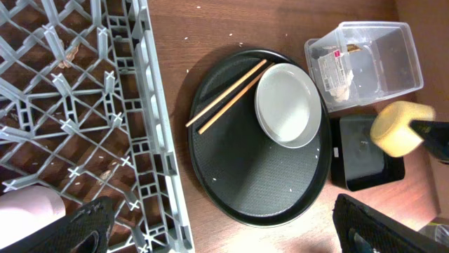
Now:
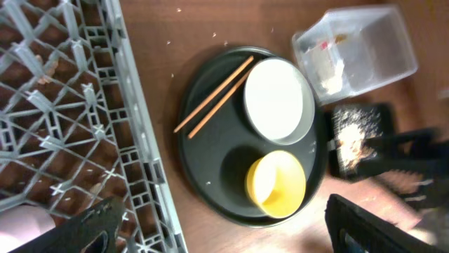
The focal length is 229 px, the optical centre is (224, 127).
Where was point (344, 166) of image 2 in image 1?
[346, 174]
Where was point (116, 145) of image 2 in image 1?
[128, 135]
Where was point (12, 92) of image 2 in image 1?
[34, 73]
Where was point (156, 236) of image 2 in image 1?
[160, 227]
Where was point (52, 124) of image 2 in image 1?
[69, 109]
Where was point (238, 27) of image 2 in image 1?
[254, 28]
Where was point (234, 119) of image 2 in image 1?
[244, 119]
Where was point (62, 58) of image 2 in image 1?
[82, 44]
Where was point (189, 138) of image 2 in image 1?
[199, 133]
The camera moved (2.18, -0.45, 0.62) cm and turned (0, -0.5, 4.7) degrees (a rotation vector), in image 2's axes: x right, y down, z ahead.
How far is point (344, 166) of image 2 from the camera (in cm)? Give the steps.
Match in image 1: (346, 174)
Lens distortion: small
Without the rotation = (346, 174) rotated by (0, 0.5, -4.7) degrees = (352, 164)
Parallax in x = 352 - 344 = 8 px, too small to triangulate
Estimated depth: about 52.2 cm
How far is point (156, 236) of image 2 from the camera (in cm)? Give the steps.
Match in image 1: (160, 227)
Lens distortion: small
Without the rotation = (160, 227) rotated by (0, 0.5, -4.7) degrees = (171, 232)
Parallax in x = 171 - 156 = 15 px
Pixels from centre = 171 - 224 = -53 px
Depth = (focal length * move right - pixels from centre * move ahead) / parallax = (229 * 2.18 - (-53) * 0.62) / 15 = (499.22 - (-32.86)) / 15 = 532.08 / 15 = 35.5 cm
